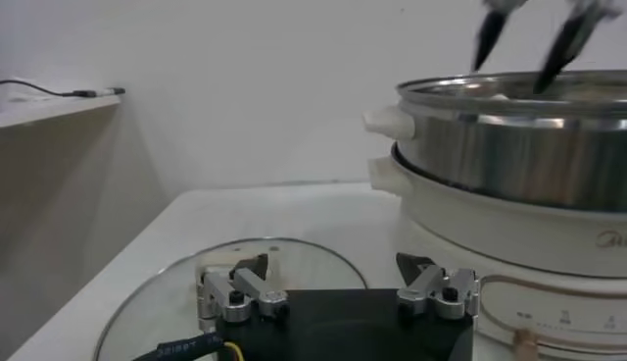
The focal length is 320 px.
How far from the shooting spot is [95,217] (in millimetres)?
730

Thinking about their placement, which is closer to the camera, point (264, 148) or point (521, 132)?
point (521, 132)

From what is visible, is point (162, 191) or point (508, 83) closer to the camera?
point (508, 83)

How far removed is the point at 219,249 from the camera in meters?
0.470

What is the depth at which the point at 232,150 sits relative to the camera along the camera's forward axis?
26.61 inches

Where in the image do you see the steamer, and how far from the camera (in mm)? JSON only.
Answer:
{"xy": [520, 147], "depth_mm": 223}

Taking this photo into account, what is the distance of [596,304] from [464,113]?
174 millimetres

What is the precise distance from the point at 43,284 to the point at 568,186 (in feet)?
3.500

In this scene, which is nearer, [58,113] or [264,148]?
[58,113]

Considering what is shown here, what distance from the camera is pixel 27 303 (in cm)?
82.2

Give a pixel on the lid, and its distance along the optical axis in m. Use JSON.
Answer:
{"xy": [146, 305], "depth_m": 0.372}

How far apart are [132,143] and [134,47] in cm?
19.0

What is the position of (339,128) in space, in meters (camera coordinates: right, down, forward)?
(0.046, -0.111, 0.657)

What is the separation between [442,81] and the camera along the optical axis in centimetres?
43.4

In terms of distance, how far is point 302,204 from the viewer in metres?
0.604

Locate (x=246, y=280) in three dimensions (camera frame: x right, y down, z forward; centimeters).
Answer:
(-3.8, 5.2, 17.2)

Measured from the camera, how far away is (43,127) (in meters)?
0.652

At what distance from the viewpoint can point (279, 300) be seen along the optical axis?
156mm

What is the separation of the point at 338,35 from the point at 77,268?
2.657 feet
